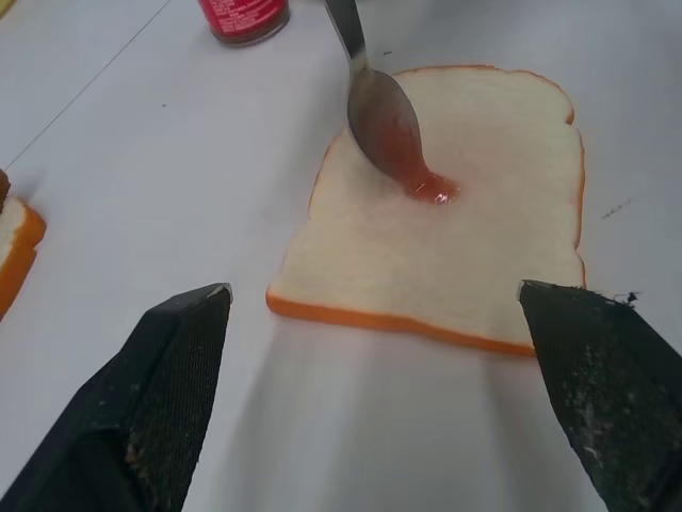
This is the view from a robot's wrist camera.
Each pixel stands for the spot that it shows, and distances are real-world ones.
- the spot at pixel (109, 77) distance from the spot at pixel (409, 274): 28.7cm
- d(the spot at pixel (512, 133), the spot at pixel (570, 250)): 6.0cm
- dist the spot at pixel (574, 393) to the spot at pixel (578, 362): 0.6cm
